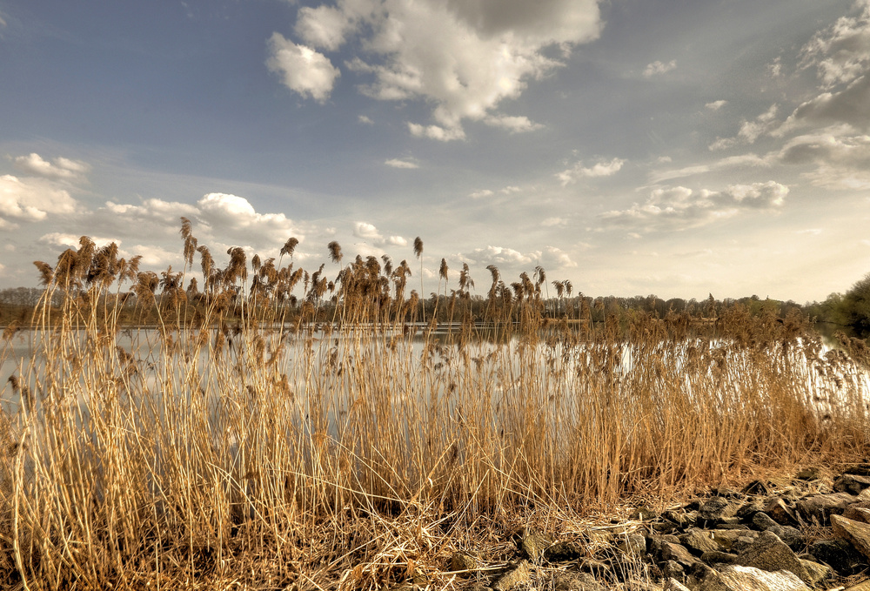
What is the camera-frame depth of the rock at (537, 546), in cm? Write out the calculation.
Edge pixels: (520, 533), (549, 546)
Physical size across the line of sight ≈ 21.1 cm
Apparent size = √((549 − 520)² + (546 − 533)²) = 32 px
Focal length ≈ 430 px
Distance = focal length × physical size ÷ apparent size = 430 × 21.1 ÷ 32 = 283.5 cm
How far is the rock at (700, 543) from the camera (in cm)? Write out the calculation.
Edge pixels: (694, 528), (719, 551)
Physical size across the line of sight ≈ 22.6 cm
Apparent size = √((719 − 694)² + (551 − 528)²) = 34 px
Distance = focal length × physical size ÷ apparent size = 430 × 22.6 ÷ 34 = 285.8 cm
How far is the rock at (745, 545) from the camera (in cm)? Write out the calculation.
Edge pixels: (755, 536), (739, 554)
Physical size across the line of sight ≈ 16.2 cm
Apparent size = √((755 − 739)² + (554 − 536)²) = 24 px
Distance = focal length × physical size ÷ apparent size = 430 × 16.2 ÷ 24 = 290.2 cm
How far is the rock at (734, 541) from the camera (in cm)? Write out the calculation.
Edge pixels: (709, 536), (758, 536)
Physical size across the line of sight ≈ 34.2 cm
Apparent size = 758 − 709 = 49 px
Distance = focal length × physical size ÷ apparent size = 430 × 34.2 ÷ 49 = 300.1 cm
